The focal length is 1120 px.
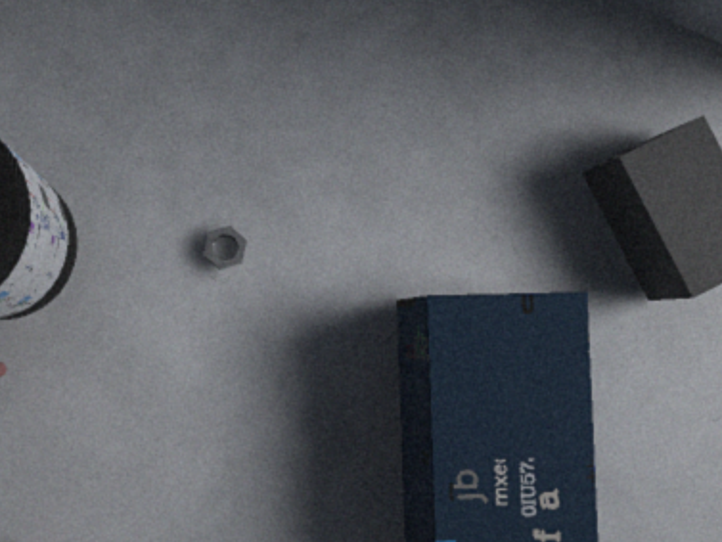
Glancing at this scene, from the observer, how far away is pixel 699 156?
538mm

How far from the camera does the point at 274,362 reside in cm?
55.7

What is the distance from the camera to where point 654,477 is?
58.0 centimetres

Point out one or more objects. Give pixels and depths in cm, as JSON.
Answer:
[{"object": "block", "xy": [680, 213], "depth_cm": 53.5}, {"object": "box", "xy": [498, 439], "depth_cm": 49.5}]

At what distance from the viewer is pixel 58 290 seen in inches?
20.99

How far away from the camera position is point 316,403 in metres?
0.559

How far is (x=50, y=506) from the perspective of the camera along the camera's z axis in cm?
53.8
